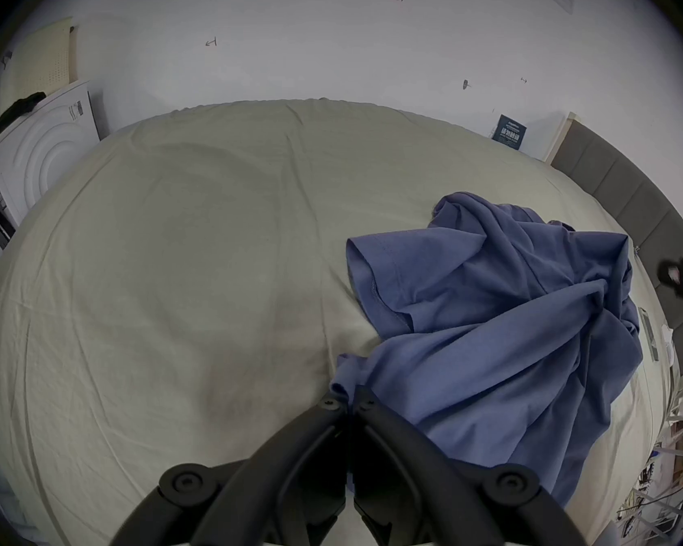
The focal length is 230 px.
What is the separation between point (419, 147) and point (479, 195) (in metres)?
0.160

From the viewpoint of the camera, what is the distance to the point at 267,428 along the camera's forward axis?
0.100 metres

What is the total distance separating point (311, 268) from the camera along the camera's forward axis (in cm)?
16.7

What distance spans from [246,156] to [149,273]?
8.04 inches

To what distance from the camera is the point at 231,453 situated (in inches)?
3.44

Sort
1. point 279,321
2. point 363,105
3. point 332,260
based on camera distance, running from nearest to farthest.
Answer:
point 279,321 < point 332,260 < point 363,105

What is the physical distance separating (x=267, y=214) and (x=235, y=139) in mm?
237

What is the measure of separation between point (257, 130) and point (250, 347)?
39.5 cm

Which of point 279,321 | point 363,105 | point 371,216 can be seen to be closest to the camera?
point 279,321

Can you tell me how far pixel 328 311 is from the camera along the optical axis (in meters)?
0.147

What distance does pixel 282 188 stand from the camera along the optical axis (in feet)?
0.749

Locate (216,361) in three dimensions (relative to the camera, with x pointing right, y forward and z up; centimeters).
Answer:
(-7.5, 11.8, -5.2)

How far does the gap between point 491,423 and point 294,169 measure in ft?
1.008

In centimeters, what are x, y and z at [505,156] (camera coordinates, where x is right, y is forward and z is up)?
(49.2, 52.9, 36.5)

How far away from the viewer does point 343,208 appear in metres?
0.217

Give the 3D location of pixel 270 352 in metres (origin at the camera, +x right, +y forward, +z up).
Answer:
(-0.042, 0.126, -0.046)

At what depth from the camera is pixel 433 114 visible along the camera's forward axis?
76.6cm

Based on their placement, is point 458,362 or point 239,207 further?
point 239,207

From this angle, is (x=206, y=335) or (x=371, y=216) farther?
(x=371, y=216)

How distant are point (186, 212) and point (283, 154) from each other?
155mm

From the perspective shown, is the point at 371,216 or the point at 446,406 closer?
the point at 446,406

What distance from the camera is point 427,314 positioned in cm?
15.0

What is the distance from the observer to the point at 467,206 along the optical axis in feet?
0.655
